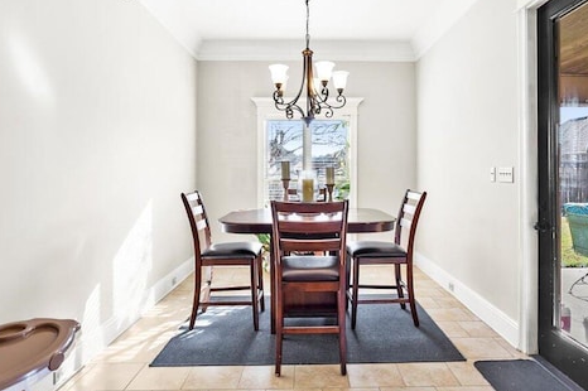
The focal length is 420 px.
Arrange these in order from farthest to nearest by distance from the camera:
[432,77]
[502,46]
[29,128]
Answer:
[432,77] → [502,46] → [29,128]

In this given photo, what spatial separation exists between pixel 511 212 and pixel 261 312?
6.82 feet

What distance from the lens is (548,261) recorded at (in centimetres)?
251

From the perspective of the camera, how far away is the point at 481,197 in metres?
3.27

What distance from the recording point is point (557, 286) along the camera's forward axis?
2.46m

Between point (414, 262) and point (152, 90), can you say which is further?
point (414, 262)

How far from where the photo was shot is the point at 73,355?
253 centimetres

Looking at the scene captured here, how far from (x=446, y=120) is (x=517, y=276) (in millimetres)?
1911

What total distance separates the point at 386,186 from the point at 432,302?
74.5 inches

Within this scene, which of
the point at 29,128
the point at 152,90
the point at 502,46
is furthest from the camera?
the point at 152,90

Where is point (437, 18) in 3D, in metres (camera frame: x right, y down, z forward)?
(1.44, -1.78, 4.11)

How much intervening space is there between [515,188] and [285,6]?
264cm

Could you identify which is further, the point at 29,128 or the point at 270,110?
the point at 270,110

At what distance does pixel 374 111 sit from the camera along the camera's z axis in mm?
5254

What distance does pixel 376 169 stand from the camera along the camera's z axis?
5.29 meters

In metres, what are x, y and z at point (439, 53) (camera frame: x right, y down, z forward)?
(1.51, -1.47, 4.26)

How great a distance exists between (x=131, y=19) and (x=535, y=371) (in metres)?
3.65

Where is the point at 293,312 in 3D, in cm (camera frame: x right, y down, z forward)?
(0, 81, 300)

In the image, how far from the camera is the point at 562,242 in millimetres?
2401

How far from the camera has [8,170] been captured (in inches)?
76.0

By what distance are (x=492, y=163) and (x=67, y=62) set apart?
9.39 feet

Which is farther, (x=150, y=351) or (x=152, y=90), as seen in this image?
(x=152, y=90)

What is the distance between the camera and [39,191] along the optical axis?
2.16 metres
